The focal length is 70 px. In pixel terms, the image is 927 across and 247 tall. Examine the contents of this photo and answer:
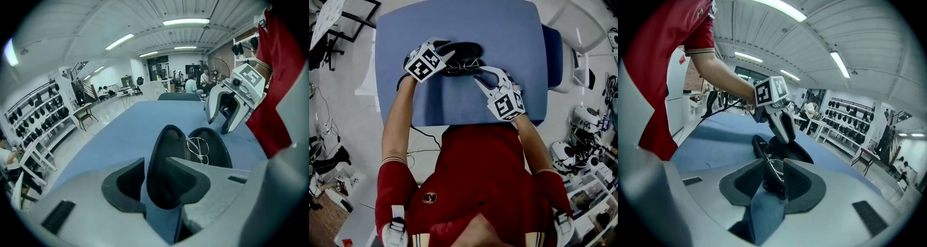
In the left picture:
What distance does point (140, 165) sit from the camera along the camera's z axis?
0.287 ft

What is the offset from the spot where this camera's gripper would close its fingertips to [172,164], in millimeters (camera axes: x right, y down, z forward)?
(15, 2, -25)

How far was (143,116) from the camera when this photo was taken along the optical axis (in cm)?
36.1

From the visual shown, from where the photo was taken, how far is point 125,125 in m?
0.318

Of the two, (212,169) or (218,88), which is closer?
(212,169)

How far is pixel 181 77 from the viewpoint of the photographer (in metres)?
3.799

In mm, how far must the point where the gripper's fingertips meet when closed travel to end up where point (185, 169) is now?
48

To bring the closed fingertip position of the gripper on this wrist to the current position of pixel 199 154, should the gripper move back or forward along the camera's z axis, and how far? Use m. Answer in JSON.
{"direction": "forward", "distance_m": 0.042}

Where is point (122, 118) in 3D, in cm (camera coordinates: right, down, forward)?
(-17.3, -2.4, 37.8)

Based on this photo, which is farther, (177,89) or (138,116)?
(177,89)

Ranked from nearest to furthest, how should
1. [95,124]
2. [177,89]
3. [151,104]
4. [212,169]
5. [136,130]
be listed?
1. [212,169]
2. [136,130]
3. [151,104]
4. [95,124]
5. [177,89]

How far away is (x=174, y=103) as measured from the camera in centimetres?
43.7

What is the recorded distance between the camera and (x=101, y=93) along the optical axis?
374.2cm

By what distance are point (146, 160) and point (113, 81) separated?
562.3 cm

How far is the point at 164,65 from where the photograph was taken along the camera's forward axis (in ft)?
14.233

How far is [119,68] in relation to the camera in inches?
145.35

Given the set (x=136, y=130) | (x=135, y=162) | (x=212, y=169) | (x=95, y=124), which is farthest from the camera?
(x=95, y=124)

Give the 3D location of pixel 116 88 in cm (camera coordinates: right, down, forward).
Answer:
(-263.9, -229.3, 441.1)

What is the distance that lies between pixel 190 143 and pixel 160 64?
589.5cm

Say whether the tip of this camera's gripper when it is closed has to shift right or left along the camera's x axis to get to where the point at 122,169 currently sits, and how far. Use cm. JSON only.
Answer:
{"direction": "left", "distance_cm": 4.3}

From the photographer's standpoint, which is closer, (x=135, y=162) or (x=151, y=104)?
(x=135, y=162)

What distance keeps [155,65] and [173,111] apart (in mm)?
5746

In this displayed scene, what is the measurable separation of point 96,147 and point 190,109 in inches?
17.90

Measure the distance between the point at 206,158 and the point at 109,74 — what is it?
589.2 cm

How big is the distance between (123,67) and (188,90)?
13.372ft

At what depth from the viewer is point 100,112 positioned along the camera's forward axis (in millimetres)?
2799

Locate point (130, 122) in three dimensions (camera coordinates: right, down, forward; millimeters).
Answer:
(-111, 2, 328)
